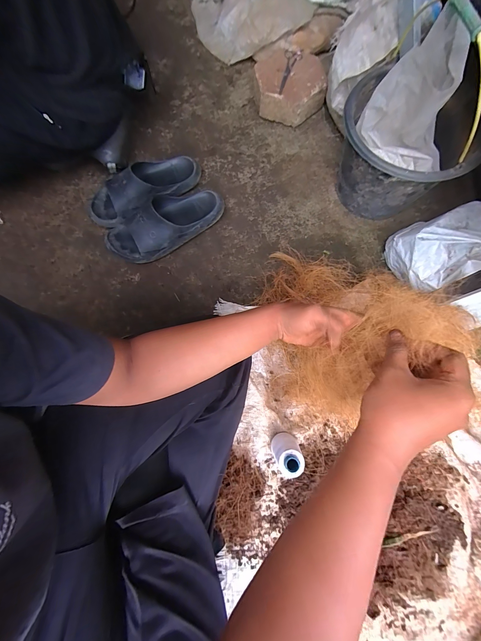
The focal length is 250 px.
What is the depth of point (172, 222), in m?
0.582
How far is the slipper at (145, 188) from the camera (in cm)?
64.7
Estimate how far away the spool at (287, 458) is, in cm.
47.3
